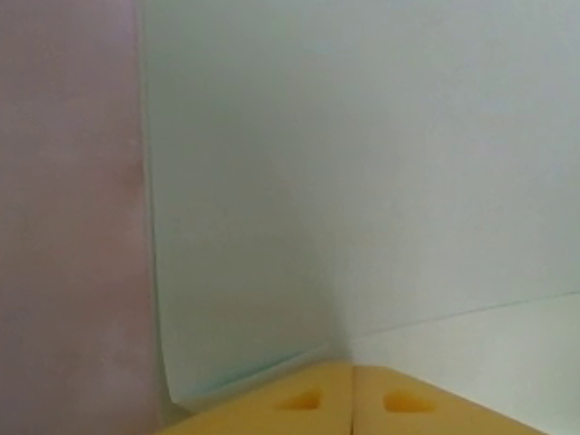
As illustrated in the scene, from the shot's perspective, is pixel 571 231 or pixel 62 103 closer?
pixel 62 103

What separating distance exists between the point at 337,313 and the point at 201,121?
0.102 feet

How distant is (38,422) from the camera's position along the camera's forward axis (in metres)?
0.08

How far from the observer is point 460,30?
0.283 feet

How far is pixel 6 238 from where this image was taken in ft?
0.24

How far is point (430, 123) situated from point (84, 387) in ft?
0.16

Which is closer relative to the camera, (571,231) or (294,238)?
(294,238)

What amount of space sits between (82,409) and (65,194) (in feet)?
0.08

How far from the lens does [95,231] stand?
77mm

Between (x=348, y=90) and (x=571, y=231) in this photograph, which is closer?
(x=348, y=90)

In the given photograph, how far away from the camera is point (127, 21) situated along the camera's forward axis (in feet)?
0.23

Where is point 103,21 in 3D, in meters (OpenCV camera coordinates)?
(-0.018, -0.019, 0.069)

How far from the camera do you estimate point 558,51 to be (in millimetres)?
94

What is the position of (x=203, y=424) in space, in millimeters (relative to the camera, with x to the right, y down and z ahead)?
(-9, 21, 78)

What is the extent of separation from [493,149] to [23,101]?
0.06m

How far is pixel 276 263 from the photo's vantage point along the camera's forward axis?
0.285ft

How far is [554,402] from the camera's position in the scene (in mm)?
118

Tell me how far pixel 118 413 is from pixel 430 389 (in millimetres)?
35

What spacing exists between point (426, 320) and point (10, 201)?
0.182ft

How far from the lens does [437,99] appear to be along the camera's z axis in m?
0.09

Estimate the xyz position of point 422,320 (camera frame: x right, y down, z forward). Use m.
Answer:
(0.018, 0.014, 0.100)
